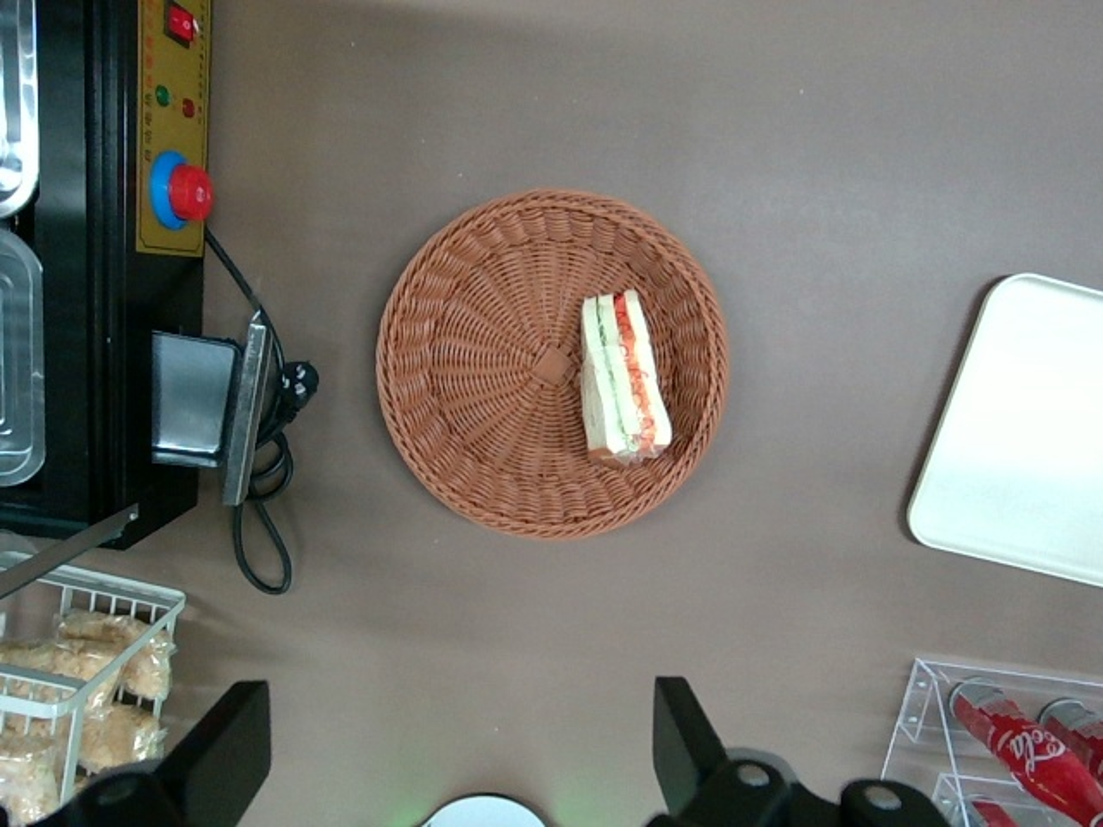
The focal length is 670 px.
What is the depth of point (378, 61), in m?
0.558
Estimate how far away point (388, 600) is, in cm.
65.4
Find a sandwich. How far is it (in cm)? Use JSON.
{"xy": [626, 417], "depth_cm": 50.3}
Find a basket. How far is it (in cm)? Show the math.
Pixel: (479, 348)
Edges: (378, 364), (726, 364)
Size in pixels = 726 - 378 = 348 px
Physical size: about 28.9 cm
Depth = focal length * physical size / size in pixels = 670 * 28.9 / 348 = 55.6 cm
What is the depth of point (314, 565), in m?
0.646
